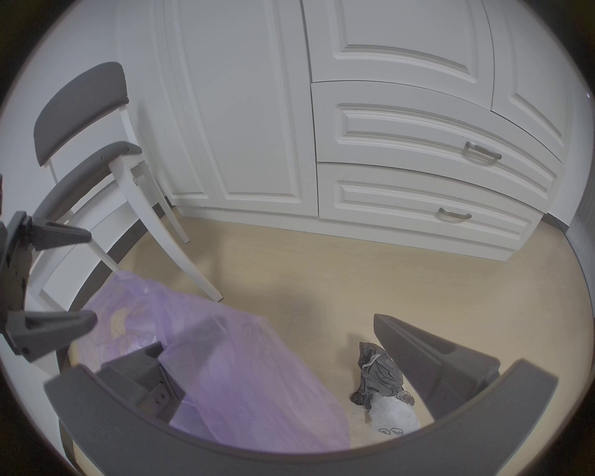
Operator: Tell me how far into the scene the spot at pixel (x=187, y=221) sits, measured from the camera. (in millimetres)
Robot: Approximately 753 millimetres.
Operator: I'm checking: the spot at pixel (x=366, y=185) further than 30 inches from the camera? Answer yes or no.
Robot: no
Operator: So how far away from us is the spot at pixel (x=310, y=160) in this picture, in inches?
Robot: It's 15.0 inches away.
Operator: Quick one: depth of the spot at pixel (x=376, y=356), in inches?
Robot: The spot at pixel (x=376, y=356) sits about 8.5 inches away.
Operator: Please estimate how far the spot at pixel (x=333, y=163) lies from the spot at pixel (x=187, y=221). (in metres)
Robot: It's about 0.783 metres.
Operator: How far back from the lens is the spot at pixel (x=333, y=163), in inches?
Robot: Maybe 14.5 inches.
